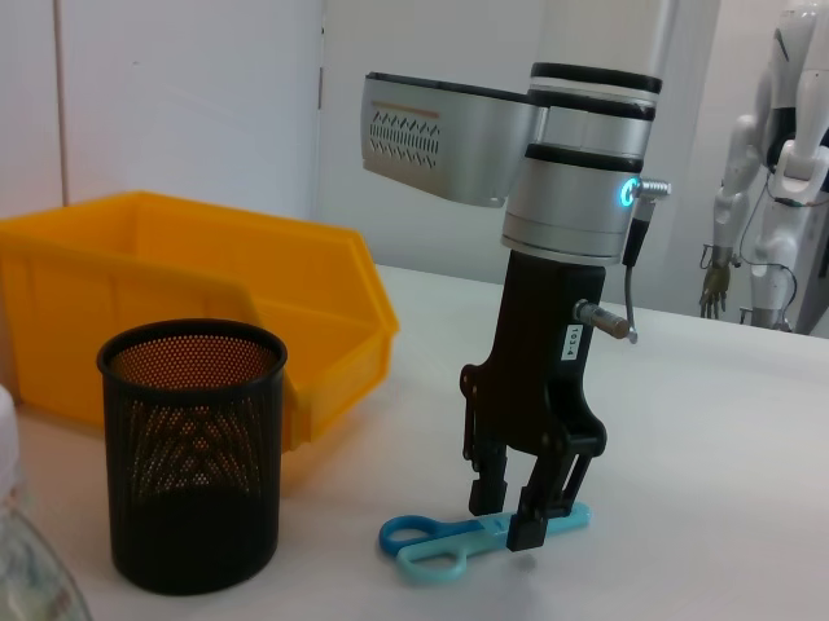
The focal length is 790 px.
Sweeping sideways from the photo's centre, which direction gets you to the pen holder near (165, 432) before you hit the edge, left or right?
left

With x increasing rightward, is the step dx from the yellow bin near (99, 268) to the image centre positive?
yes

